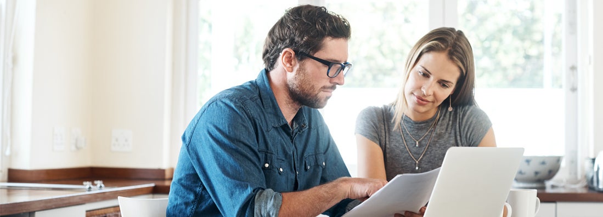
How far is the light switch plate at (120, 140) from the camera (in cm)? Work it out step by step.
Opposite edges: (121, 129), (121, 152)
Physical size ≈ 11.3 cm
Size in pixels = 152 - 129 = 23 px
Focal length ≈ 610 px
Distance = focal length * physical size / size in pixels = 610 * 11.3 / 23 = 299.7 cm
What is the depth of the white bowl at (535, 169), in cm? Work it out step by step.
Opposite edges: (514, 181), (563, 157)
Physical size ≈ 22.9 cm
Size in pixels = sqrt((563 - 514)^2 + (181 - 157)^2) = 55 px
Distance = focal length * physical size / size in pixels = 610 * 22.9 / 55 = 254.0 cm
